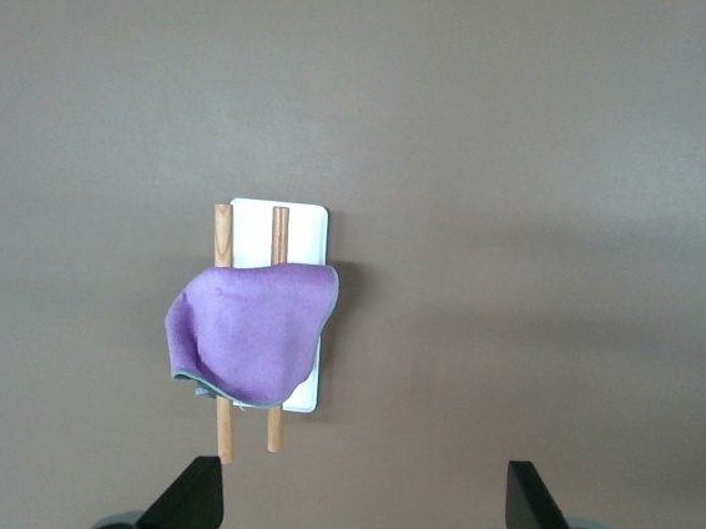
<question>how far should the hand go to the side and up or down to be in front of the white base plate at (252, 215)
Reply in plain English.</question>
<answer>To center the white base plate on the tool axis, the gripper moves 5.8 inches to the left and 5.0 inches up.</answer>
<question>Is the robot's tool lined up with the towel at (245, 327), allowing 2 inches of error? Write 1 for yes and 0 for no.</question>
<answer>0</answer>
